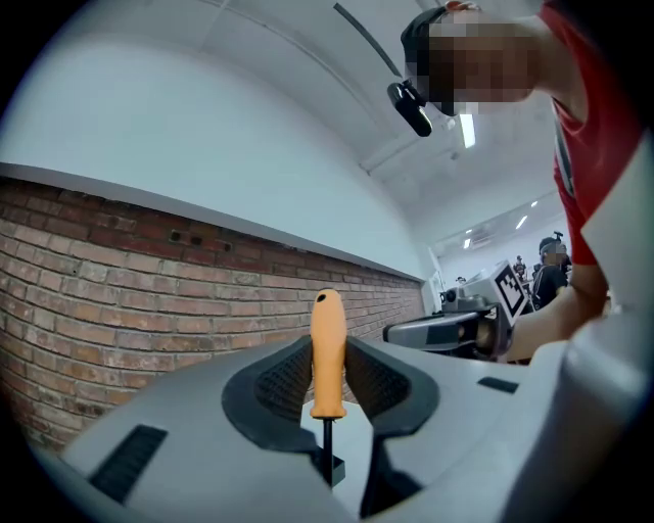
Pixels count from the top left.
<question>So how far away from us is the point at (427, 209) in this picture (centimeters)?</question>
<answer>278.4 cm.</answer>
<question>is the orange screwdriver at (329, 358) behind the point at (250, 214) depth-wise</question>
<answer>No.</answer>
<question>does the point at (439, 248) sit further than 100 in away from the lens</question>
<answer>Yes.</answer>
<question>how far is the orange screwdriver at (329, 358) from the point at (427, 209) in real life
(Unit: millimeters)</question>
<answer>3578 mm.</answer>
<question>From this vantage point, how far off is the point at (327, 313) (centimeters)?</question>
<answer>11.9 cm.</answer>
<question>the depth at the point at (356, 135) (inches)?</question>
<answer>67.9 in.</answer>
